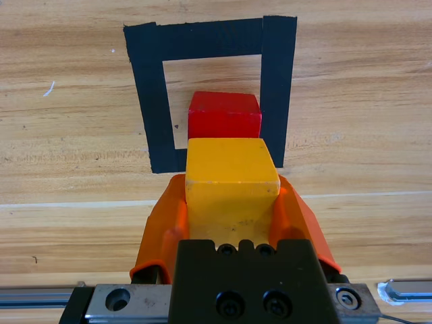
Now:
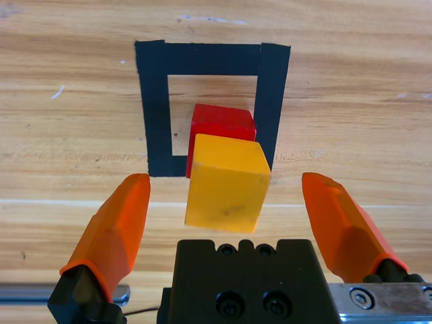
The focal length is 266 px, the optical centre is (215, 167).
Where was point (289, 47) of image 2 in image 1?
[295, 18]
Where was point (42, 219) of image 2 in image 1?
[49, 223]
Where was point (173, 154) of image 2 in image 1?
[176, 147]
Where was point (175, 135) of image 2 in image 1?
[176, 127]
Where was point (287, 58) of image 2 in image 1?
[294, 31]
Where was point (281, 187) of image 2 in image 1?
[295, 177]
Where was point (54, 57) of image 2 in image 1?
[41, 52]
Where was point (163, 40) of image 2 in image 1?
[153, 23]
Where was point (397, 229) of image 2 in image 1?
[429, 216]
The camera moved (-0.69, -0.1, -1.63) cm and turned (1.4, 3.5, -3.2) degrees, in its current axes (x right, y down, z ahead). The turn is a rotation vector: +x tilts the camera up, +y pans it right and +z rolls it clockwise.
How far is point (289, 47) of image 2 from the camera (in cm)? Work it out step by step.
Match in image 1: (295, 18)
Lens distortion: small
With the camera's turn undone = (295, 18) rotated by (-1.4, -3.5, 3.2) degrees = (284, 33)
Shift in y = 33 - 47 = -14 px
Pixels from centre = 33 - 167 = -134 px
Depth = (focal length * move down - pixels from centre * move ahead) / shift = (266 * (-0.1) - (-134) * (-1.63)) / (-14) = (-26.6 - 218.42) / (-14) = -245.02 / (-14) = 17.5 cm
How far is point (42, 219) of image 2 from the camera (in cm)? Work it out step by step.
Match in image 1: (49, 223)
Lens distortion: small
With the camera's turn undone = (49, 223) rotated by (-1.4, -3.5, 3.2) degrees = (21, 222)
Shift in x = 21 - 42 = -21 px
Pixels from centre = 21 - 215 = -194 px
Depth = (focal length * move right - pixels from centre * move ahead) / shift = (266 * (-0.69) - (-194) * (-1.63)) / (-21) = (-183.54 - 316.22) / (-21) = -499.76 / (-21) = 23.8 cm
